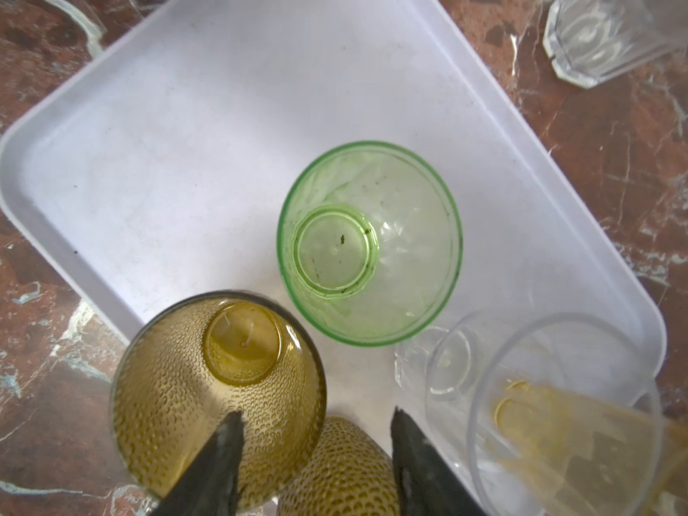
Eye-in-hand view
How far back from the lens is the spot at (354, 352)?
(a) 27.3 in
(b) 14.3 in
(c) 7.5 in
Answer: c
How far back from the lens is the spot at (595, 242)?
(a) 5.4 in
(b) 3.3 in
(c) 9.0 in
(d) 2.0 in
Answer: c
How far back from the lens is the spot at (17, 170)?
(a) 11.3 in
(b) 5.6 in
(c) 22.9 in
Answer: b
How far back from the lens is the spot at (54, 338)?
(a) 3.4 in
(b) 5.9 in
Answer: b
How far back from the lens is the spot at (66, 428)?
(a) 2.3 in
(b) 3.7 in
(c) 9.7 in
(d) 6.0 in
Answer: d
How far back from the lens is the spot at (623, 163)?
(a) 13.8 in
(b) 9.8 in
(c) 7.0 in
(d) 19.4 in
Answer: b
